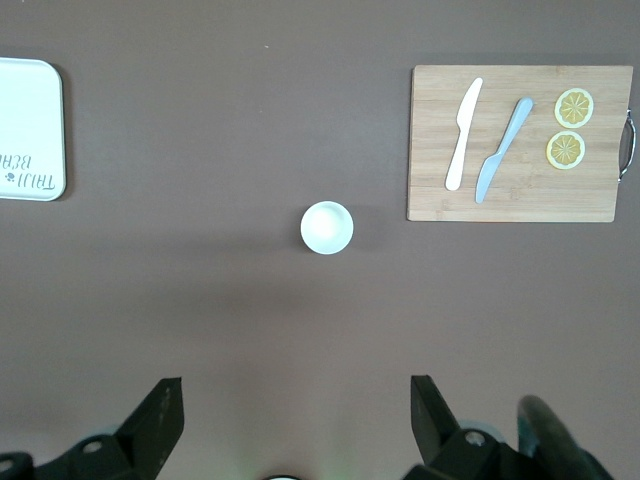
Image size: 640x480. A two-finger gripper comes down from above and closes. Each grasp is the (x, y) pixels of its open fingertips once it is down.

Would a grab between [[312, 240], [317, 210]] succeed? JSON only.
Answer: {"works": false, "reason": "too_narrow"}

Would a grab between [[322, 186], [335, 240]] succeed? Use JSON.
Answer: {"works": false, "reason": "finger_hits_object"}

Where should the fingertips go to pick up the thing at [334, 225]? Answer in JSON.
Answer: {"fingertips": [[298, 223], [355, 227]]}

